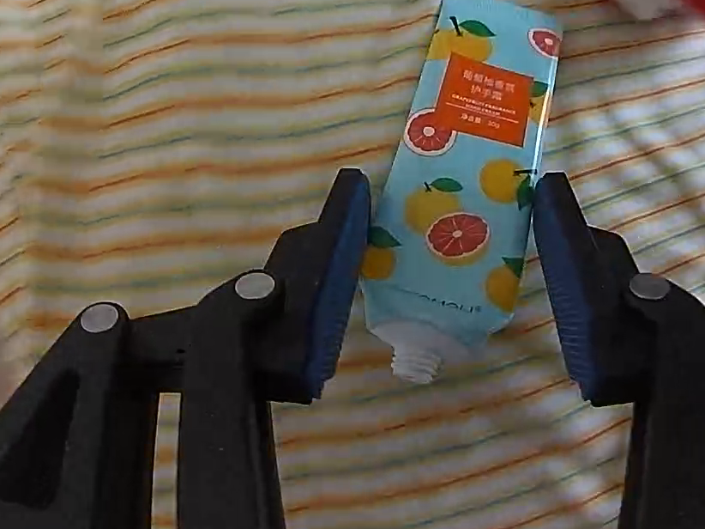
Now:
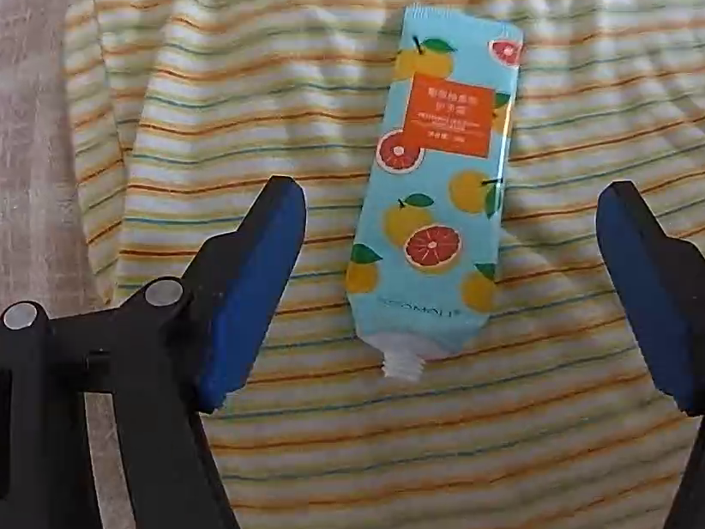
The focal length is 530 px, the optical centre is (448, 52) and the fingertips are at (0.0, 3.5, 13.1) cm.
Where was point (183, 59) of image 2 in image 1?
[73, 106]
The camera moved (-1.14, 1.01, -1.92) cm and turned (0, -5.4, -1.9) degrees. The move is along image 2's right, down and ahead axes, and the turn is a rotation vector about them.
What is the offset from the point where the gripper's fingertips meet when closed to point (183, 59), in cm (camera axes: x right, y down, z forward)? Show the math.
Same point in image 1: (73, 106)
Lens distortion: too large to triangulate
Depth ≈ 14.9 cm
Right of the camera ≈ -8.2 cm
Down from the camera ≈ 0.2 cm
From the fingertips = (right, down, depth) - fingertips = (-8.2, 0.2, 14.9) - (0.0, 3.5, 13.1) = (-8.2, -3.3, 1.8) cm
Would closing now pinch that exact spot? no
